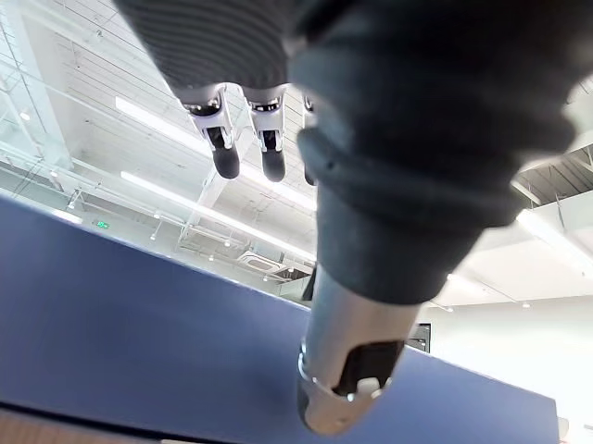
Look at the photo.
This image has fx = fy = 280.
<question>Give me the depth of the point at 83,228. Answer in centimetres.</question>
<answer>5.6 centimetres</answer>
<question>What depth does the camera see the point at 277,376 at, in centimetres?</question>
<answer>6.5 centimetres</answer>
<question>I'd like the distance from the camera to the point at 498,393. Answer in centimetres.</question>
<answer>9.9 centimetres</answer>
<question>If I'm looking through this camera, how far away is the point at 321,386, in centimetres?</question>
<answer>6.5 centimetres</answer>
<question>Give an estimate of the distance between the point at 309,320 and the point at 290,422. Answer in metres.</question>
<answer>0.022 metres</answer>
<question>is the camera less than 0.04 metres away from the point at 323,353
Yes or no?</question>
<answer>no</answer>
